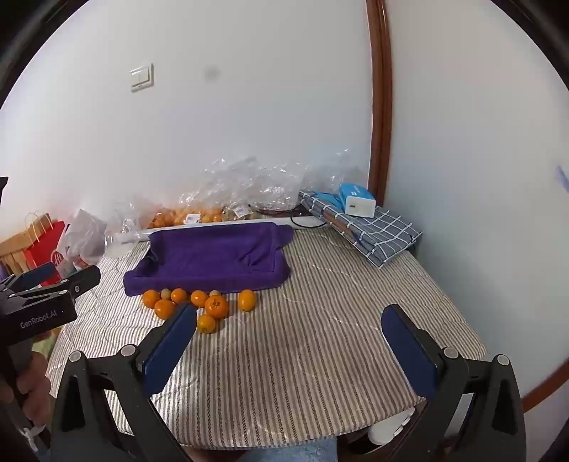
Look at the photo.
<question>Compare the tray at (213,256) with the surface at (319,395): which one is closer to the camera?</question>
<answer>The surface at (319,395).</answer>
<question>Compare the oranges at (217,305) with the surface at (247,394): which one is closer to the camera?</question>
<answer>The surface at (247,394).</answer>
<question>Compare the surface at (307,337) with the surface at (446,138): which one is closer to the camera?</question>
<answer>The surface at (307,337).</answer>
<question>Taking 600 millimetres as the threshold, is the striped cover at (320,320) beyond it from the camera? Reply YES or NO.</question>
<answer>NO.</answer>
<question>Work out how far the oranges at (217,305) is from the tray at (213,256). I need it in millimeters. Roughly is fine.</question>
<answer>189 millimetres.</answer>
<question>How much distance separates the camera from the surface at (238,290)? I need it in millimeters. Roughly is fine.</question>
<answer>417 millimetres.</answer>
